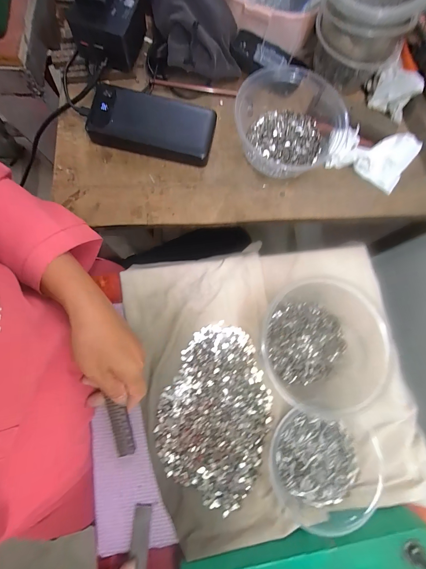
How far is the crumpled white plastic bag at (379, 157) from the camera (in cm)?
34.7
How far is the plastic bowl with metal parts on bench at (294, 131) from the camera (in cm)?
34.0
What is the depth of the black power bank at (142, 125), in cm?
33.8
